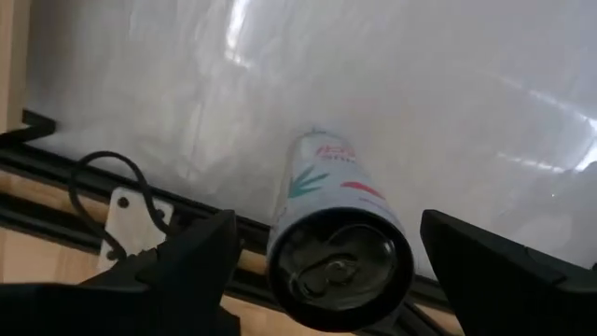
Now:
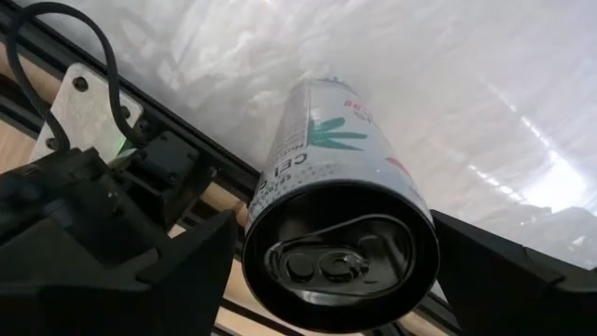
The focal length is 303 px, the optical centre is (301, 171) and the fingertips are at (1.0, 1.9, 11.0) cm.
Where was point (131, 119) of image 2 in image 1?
[166, 217]
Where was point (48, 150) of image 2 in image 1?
[110, 262]
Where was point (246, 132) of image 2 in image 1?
[259, 200]
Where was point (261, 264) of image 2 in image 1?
[288, 294]
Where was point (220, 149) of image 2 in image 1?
[243, 220]
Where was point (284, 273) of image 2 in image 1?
[306, 294]
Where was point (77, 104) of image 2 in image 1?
[124, 218]
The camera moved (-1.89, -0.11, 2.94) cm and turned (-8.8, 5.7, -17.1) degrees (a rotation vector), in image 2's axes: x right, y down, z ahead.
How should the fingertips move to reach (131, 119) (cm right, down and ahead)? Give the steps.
Same point in image 1: (166, 217)
Lens distortion: small
With the camera's turn undone = (166, 217) rotated by (8.8, -5.7, 17.1) degrees = (128, 124)
Parallax in y = 124 - 119 = 5 px, too small to triangulate
Estimated depth ≈ 19.6 cm
Right of the camera = (x - centre x) * depth / focal length = (131 - 301) * 19.6 / 303 = -11.0 cm
Down from the camera = (y - centre y) * depth / focal length = (119 - 171) * 19.6 / 303 = -3.4 cm
Offset = (right, down, depth) - fingertips = (-11.0, -3.4, 19.6) - (1.0, 1.9, 11.0) = (-12.0, -5.3, 8.6) cm
Would closing now pinch that exact spot? no
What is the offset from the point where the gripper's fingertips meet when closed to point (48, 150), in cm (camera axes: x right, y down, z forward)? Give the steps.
Same point in image 1: (110, 262)
Lens distortion: small
With the camera's turn undone = (110, 262) rotated by (8.8, -5.7, 17.1) degrees = (57, 151)
Parallax in x = 57 - 48 = 9 px, too small to triangulate
Estimated depth ≈ 19.5 cm
Right of the camera ≈ -16.5 cm
Down from the camera ≈ -1.3 cm
Offset = (right, down, depth) - fingertips = (-16.5, -1.3, 19.5) - (1.0, 1.9, 11.0) = (-17.5, -3.2, 8.5) cm
Would closing now pinch that exact spot? no
